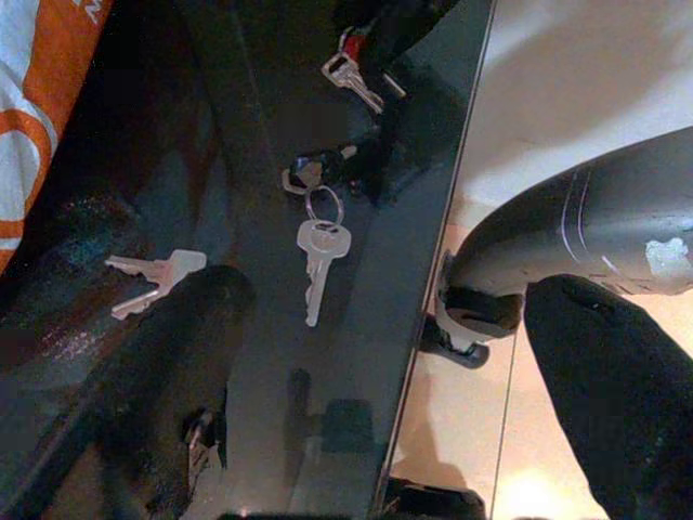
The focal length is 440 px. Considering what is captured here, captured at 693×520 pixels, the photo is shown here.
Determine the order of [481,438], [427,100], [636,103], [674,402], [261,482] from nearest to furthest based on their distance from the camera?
1. [674,402]
2. [261,482]
3. [427,100]
4. [636,103]
5. [481,438]

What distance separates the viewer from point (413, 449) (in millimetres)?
795

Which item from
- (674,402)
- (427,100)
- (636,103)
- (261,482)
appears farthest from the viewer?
(636,103)

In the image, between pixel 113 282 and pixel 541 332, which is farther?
pixel 113 282

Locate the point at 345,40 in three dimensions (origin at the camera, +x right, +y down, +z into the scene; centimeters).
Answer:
(-0.3, -13.1, 26.4)

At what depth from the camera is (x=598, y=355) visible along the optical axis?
7.5 cm

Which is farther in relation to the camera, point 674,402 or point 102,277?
point 102,277

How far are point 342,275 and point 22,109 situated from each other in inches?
6.46

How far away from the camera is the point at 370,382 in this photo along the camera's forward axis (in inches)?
8.26

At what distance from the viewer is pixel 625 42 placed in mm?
435

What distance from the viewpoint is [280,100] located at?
251 mm

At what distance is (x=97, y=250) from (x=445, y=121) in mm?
202

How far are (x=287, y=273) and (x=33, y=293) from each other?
4.94 inches

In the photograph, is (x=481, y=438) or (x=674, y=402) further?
(x=481, y=438)

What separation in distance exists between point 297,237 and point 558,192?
21.1 cm

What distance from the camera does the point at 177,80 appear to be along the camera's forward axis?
253 millimetres

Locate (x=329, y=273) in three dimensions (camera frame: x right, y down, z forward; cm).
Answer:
(-1.1, 0.7, 22.5)

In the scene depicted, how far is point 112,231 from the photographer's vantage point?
226mm

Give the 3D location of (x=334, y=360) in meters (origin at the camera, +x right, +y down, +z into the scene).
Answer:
(-0.008, 0.049, 0.213)

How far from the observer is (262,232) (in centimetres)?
22.9

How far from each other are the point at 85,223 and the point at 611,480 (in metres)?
0.24

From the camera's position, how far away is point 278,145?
244 mm
